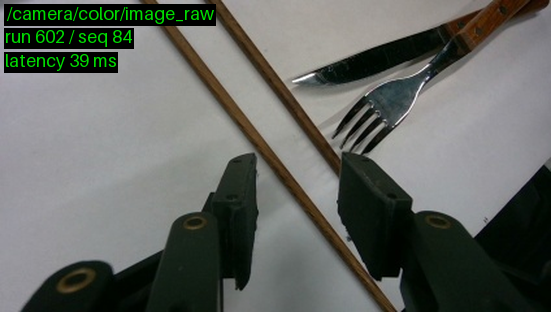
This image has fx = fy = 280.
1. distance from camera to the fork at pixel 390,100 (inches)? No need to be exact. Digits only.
6
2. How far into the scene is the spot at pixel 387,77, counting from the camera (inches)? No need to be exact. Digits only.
6
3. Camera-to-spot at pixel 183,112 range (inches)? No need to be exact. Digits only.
5
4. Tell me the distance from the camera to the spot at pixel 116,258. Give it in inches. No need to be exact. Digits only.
4
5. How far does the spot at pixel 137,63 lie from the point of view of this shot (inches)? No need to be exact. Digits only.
5
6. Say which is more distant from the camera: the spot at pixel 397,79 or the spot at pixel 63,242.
spot at pixel 397,79
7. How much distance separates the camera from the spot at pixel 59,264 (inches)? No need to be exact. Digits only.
4
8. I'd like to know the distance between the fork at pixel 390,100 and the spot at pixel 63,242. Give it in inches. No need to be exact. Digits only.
7
